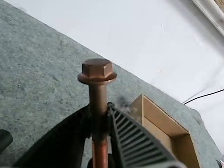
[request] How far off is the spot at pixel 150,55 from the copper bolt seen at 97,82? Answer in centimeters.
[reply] 46.6cm
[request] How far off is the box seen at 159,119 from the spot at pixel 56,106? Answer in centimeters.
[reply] 24.6cm
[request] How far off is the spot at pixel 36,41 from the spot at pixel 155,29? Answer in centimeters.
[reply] 27.8cm
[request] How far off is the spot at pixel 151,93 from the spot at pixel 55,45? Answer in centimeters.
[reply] 30.5cm
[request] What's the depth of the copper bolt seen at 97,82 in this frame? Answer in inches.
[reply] 3.7in
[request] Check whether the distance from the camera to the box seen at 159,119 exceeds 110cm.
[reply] no
